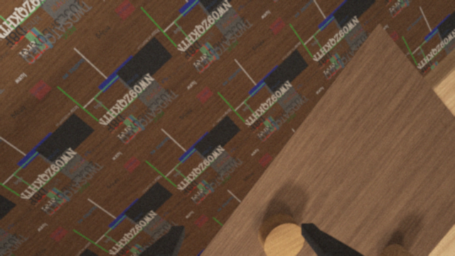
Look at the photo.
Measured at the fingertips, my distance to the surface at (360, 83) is 23.8 centimeters.
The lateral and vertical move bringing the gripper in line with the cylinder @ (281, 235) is 5.7 centimeters right and 6.3 centimeters down.
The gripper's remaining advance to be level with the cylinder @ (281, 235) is 14.1 centimeters.
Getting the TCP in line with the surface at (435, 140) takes 29.0 centimeters right and 5.1 centimeters up.
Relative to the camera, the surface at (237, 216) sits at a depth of 28.2 centimeters.
